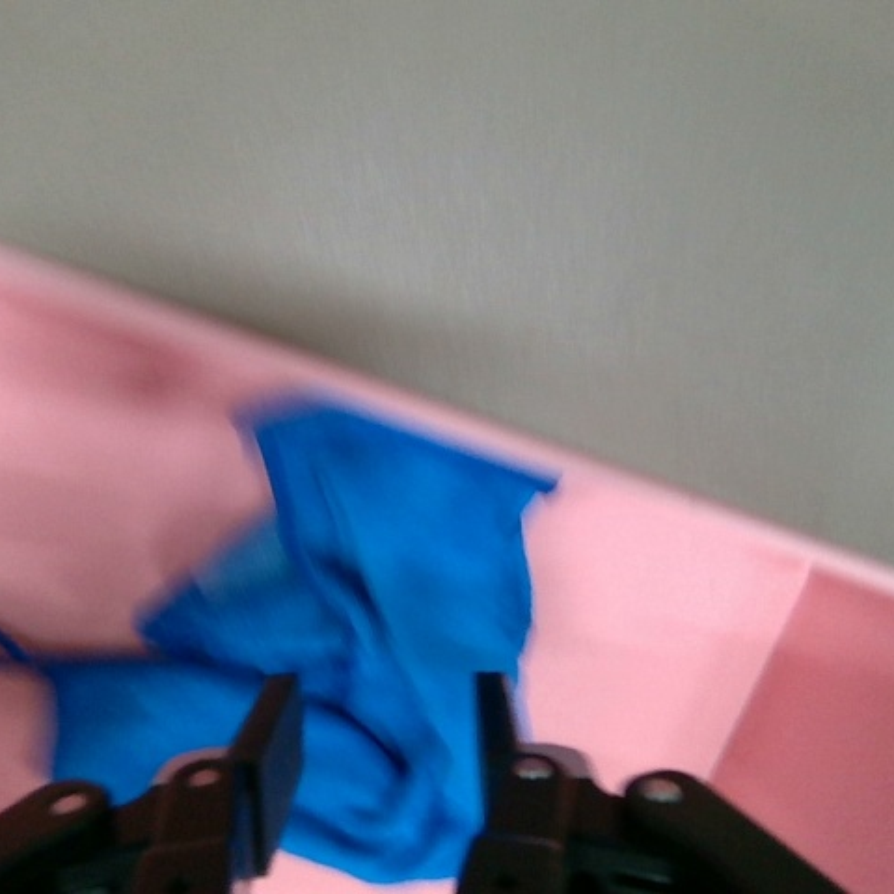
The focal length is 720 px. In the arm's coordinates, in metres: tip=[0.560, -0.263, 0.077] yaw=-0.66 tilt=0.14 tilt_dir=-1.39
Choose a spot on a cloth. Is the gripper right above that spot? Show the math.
Cloth: at (392, 578)
Spot straight below the gripper: (377, 632)
Error right in the image ≈ 0.004 m
Error up in the image ≈ 0.017 m
Image right, in the arm's axes = (cos(yaw), sin(yaw)) = (cos(-0.66), sin(-0.66)) = (0.790, -0.613)
Image up, in the arm's axes = (-sin(yaw), cos(yaw)) = (0.613, 0.790)
Move = error right * image right + error up * image up = 0.004 * (0.790, -0.613) + 0.017 * (0.613, 0.790) = (0.014, 0.011) m
New position = tip + move = (0.560, -0.263) + (0.014, 0.011) = (0.574, -0.252) m
Distance to move = sqrt(0.014^2 + 0.011^2) = 0.018 m
Lined up (within 0.02 m)? 0.018 < 0.02, so yes
